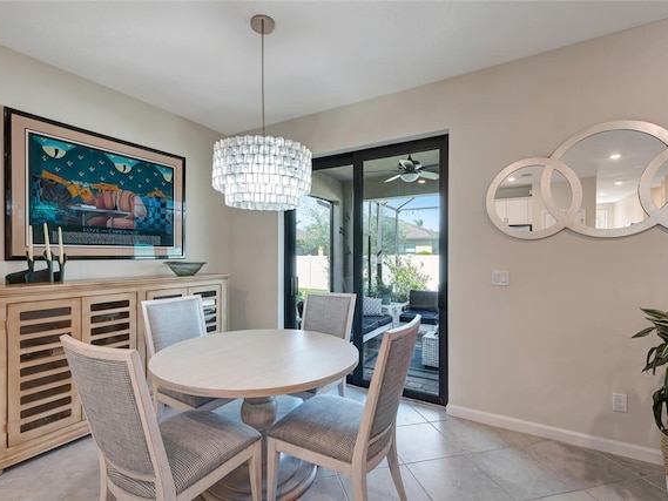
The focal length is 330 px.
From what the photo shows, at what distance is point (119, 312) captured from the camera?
2.37 m

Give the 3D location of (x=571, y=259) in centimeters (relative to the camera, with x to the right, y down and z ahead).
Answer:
(159, 6, 226)

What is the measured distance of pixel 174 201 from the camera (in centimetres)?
322

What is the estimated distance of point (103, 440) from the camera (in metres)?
1.17

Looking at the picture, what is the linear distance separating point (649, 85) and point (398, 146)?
1636 mm

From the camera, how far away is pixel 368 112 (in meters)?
3.00

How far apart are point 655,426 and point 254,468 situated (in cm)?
235

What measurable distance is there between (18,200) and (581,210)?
149 inches

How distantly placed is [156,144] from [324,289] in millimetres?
2192

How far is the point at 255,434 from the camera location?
150 cm

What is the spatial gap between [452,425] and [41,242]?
329cm

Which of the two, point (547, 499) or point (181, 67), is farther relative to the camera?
point (181, 67)

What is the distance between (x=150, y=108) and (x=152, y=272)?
1554mm

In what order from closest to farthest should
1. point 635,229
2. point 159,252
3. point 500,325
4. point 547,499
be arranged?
point 547,499 < point 635,229 < point 500,325 < point 159,252

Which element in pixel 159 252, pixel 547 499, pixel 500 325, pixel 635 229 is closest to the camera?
pixel 547 499

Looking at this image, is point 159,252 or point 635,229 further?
point 159,252

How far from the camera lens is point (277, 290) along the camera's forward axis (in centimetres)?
356

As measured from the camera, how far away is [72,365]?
1130 mm

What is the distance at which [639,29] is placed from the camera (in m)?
2.09

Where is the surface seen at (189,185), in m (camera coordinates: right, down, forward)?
(-1.53, -0.68, 3.41)

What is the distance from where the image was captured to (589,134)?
2.19 meters

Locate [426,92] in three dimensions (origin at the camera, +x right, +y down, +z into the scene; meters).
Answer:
(0.77, -1.32, 2.75)

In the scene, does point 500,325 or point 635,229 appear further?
point 500,325
